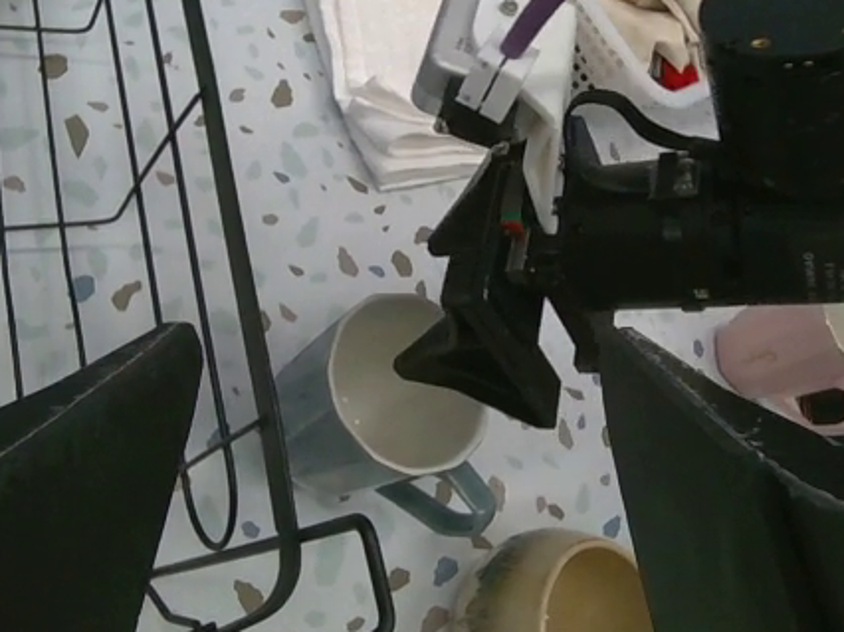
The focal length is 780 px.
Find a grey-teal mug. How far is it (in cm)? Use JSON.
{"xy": [363, 428], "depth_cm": 34.6}
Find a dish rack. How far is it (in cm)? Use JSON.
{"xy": [2, 230], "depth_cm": 38.5}
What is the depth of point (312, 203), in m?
0.494
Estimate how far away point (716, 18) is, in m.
0.217
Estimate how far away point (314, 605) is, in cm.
38.9
